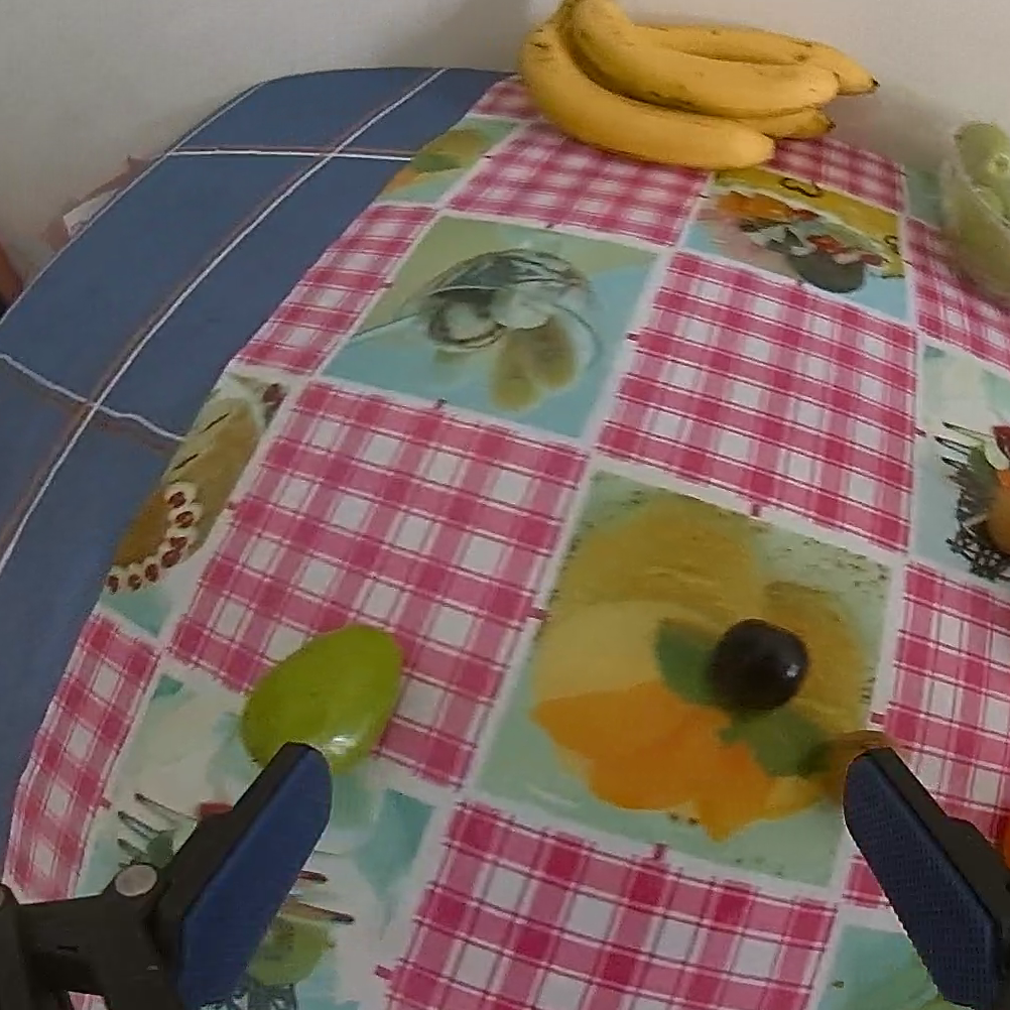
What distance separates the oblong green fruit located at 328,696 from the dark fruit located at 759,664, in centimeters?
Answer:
12.0 centimeters
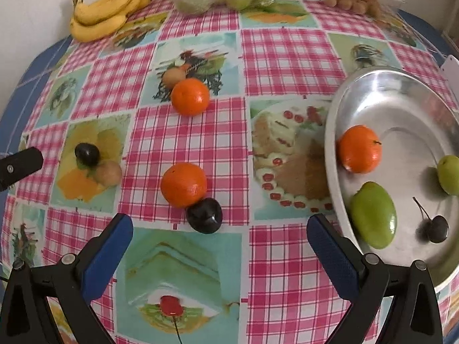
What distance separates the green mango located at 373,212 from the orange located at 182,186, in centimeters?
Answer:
14.1 centimeters
